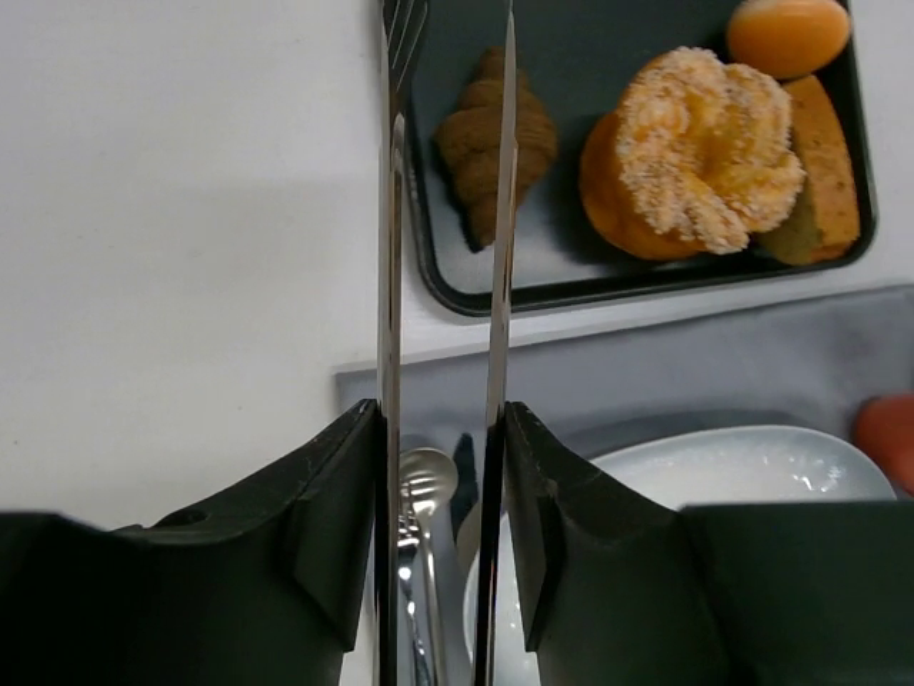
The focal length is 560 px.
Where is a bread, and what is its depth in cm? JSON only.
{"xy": [820, 229], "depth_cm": 33.0}
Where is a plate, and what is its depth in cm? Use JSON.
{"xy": [744, 463], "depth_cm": 38.5}
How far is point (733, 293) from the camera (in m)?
0.40
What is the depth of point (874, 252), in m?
0.43
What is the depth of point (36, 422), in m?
0.32
